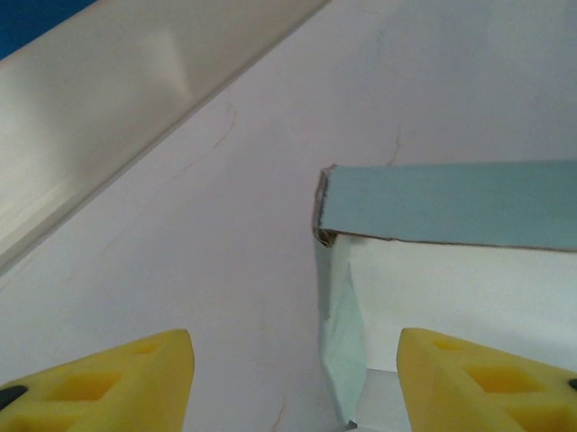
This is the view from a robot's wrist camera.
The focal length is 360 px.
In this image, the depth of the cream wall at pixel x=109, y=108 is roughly 36 cm.
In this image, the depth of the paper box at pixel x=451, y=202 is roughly 10 cm.
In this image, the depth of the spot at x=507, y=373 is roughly 7 cm.
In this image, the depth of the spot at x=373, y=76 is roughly 36 cm.
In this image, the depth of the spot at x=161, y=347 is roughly 8 cm.
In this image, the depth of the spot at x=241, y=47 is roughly 45 cm.
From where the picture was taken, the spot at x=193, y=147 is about 37 cm away.
